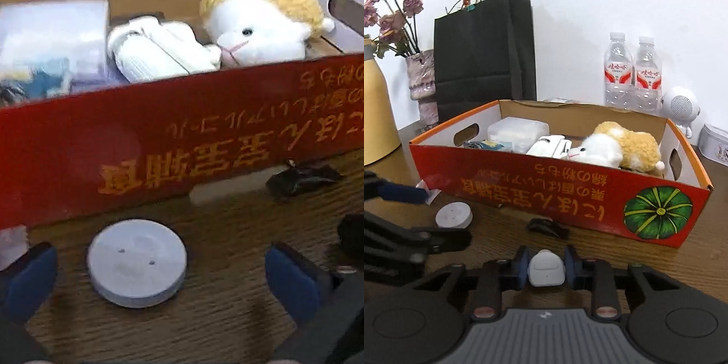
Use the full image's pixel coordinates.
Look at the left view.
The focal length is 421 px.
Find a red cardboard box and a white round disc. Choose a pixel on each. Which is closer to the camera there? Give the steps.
Red cardboard box: at (166, 156), depth ~ 18.2 cm
White round disc: at (136, 269), depth ~ 16.2 cm
Compare the depths: 16.2 < 18.2
Closer to the camera: white round disc
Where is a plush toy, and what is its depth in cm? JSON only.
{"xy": [267, 16], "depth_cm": 27.0}
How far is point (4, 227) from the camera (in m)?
0.176
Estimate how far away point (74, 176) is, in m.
0.172
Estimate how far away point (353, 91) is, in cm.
19.7
